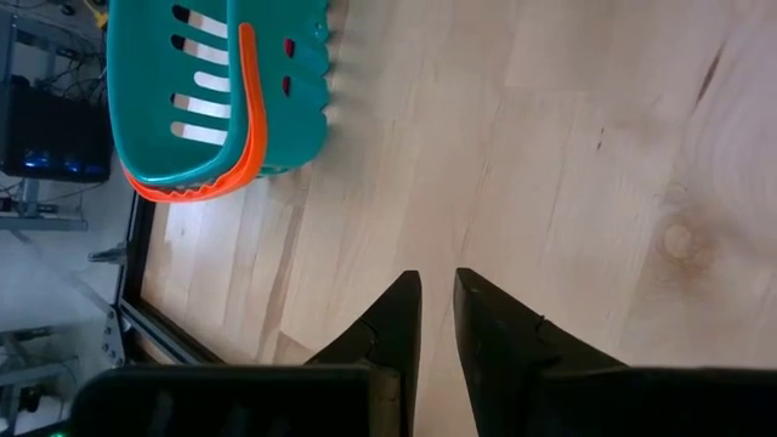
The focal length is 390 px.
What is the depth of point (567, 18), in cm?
21.7
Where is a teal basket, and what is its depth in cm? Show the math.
Pixel: (158, 73)
Edge pixels: (108, 94), (328, 94)
Apparent size = 328 - 108 = 220 px
Physical size: about 16.9 cm
Depth = focal length * physical size / apparent size = 390 * 16.9 / 220 = 30.0 cm
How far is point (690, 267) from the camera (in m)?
0.18
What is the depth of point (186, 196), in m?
0.27
